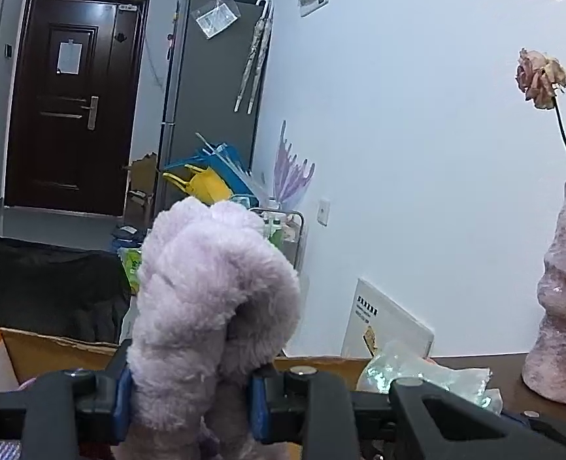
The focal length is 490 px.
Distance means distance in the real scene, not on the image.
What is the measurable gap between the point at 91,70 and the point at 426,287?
392.9 centimetres

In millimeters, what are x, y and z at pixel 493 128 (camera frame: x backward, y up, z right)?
(-964, 211, 457)

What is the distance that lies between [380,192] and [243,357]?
1.36 m

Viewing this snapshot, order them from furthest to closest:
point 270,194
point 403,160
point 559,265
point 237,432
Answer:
point 270,194 > point 403,160 > point 559,265 > point 237,432

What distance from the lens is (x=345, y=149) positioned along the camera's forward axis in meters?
1.71

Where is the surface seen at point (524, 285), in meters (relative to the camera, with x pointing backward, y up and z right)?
(-0.844, -0.101, 0.462)

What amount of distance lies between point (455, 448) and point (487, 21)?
1116 mm

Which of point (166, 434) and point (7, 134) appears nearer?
point (166, 434)

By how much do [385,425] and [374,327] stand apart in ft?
4.25

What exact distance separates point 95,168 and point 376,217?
3529 mm

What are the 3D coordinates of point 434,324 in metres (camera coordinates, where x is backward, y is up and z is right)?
(-1.108, -0.219, 0.365)

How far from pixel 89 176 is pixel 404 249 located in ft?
12.25

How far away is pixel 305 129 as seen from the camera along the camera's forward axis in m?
2.10

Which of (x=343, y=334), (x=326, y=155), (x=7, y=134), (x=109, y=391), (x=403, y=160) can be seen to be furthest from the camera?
(x=7, y=134)

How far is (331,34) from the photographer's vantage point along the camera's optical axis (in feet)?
6.11

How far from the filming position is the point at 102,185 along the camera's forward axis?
435.2cm

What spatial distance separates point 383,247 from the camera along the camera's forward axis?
4.579 feet

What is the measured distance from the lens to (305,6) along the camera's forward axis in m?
2.17

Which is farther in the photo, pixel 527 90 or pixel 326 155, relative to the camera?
pixel 326 155

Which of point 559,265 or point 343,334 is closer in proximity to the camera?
point 559,265

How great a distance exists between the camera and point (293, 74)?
2307 millimetres

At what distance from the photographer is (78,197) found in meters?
4.32

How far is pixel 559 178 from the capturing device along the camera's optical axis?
30.67 inches
